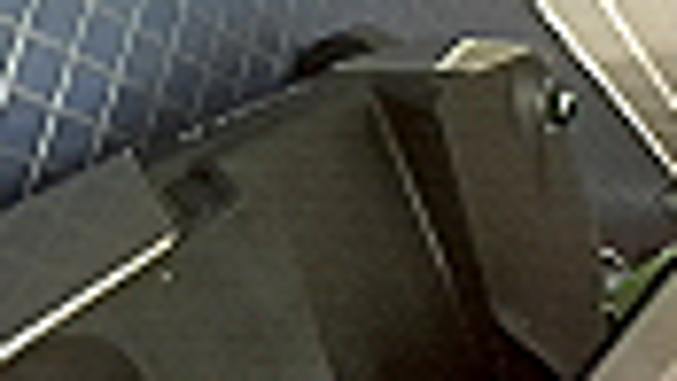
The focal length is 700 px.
- How far does the camera sit from the surface at (315, 128)? (Unit: centimeters) Tell me briefly.
- The surface at (315, 128) is at a depth of 52.5 cm.
- Where along the depth axis is the surface at (35, 291), counting from the camera? (Unit: centimeters) Tell me briefly.
- Looking through the camera, the surface at (35, 291) is about 31.9 cm away.
- Does the surface at (595, 89) lie beyond 300 cm of the camera? Answer yes or no.
- no
- Need depth of the surface at (556, 299) from the camera. (Unit: centimeters) Tell me briefly.
- In this image, the depth of the surface at (556, 299) is roughly 69.8 cm.
